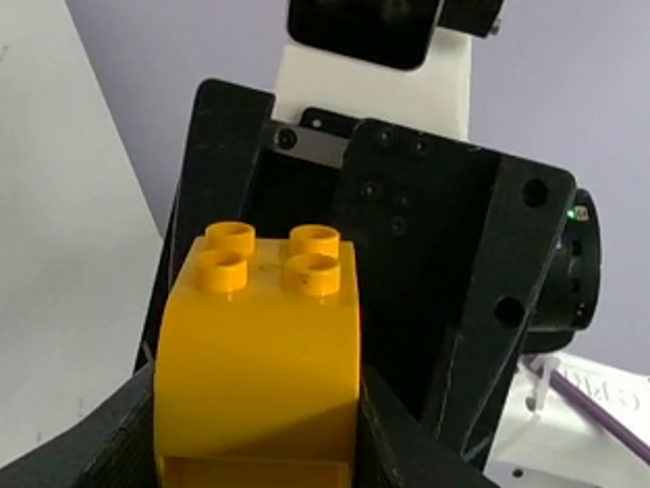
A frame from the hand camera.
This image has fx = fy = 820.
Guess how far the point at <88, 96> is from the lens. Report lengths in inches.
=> The depth of the point at <88, 96> is 28.3 inches.
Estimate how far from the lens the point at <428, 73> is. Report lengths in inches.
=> Relative to the camera, the point at <428, 73> sits at a depth of 9.6 inches.
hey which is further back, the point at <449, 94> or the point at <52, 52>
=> Of the point at <449, 94> and the point at <52, 52>, the more remote from the camera is the point at <52, 52>.
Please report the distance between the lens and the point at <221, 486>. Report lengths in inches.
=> From where the picture was taken, the point at <221, 486> is about 5.2 inches away.
